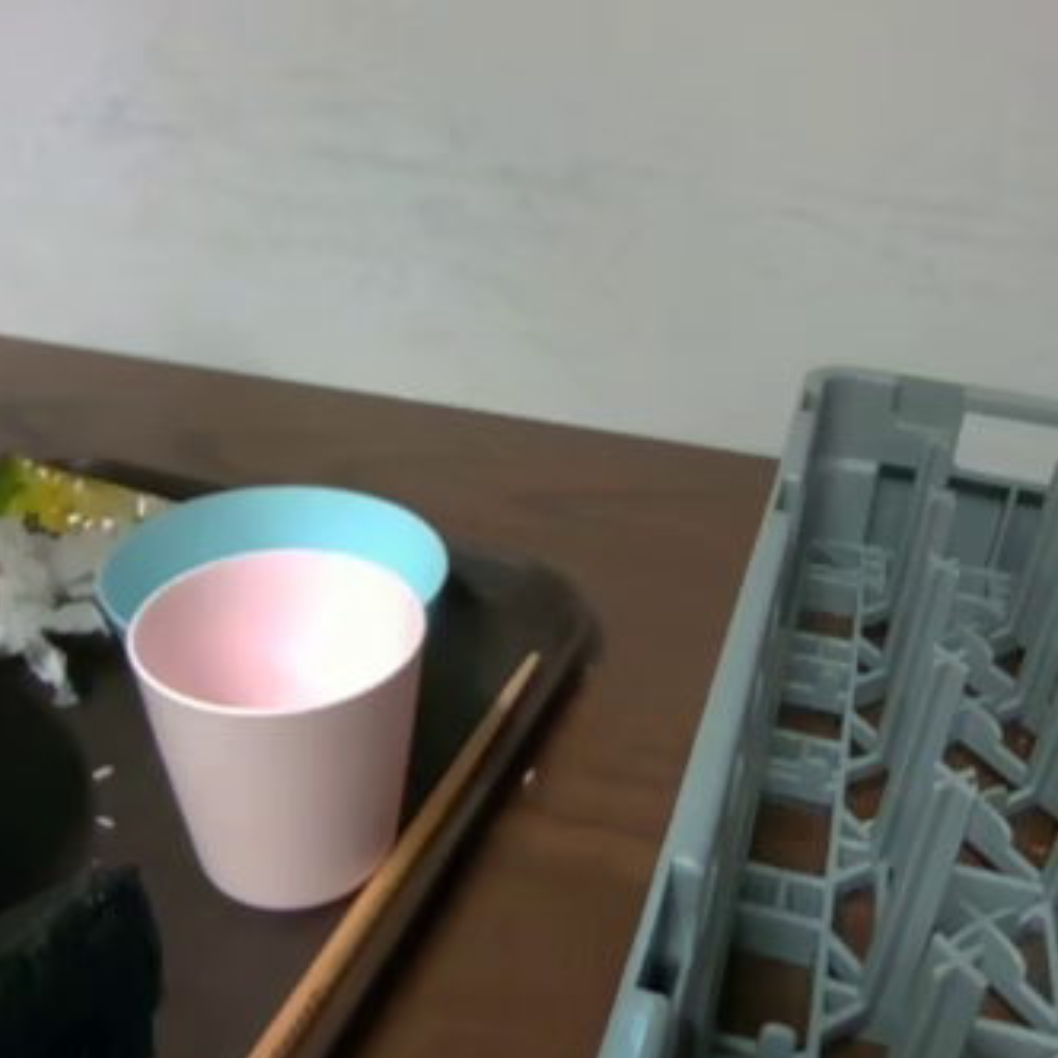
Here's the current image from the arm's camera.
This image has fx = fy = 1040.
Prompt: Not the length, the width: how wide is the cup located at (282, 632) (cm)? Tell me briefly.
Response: It measures about 6 cm.

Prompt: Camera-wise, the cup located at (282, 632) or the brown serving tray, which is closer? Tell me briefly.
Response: The cup.

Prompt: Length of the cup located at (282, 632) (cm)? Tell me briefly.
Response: Roughly 10 cm.

